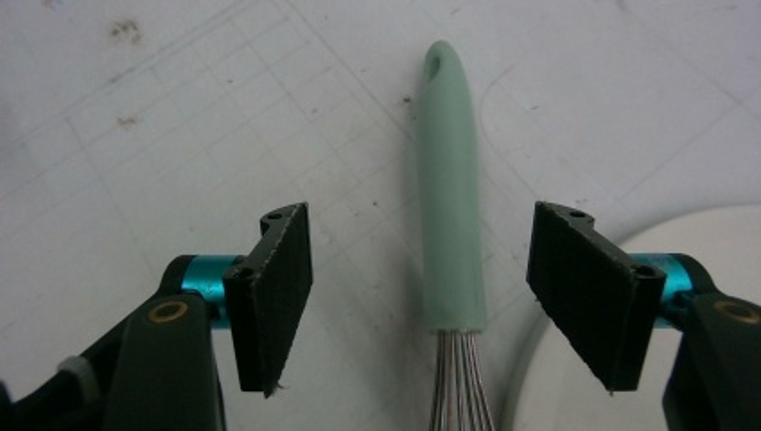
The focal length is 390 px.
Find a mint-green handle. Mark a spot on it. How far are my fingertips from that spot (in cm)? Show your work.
Where the fingertips would meet: pixel (411, 237), depth ~ 11.2 cm
Mint-green handle: pixel (447, 157), depth ~ 15.3 cm
Ahead = object depth - fingertip depth = 15.3 - 11.2 = 4.1 cm
Right of the fingertips ~ 1.8 cm
Down from the fingertips ~ -2.9 cm
Distance = sqrt(ahead**2 + right**2 + down**2) = sqrt(4.1**2 + 1.8**2 + (-2.9)**2) = 5.3 cm
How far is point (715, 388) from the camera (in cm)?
5.2
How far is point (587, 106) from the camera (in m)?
0.175
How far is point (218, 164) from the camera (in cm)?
17.9
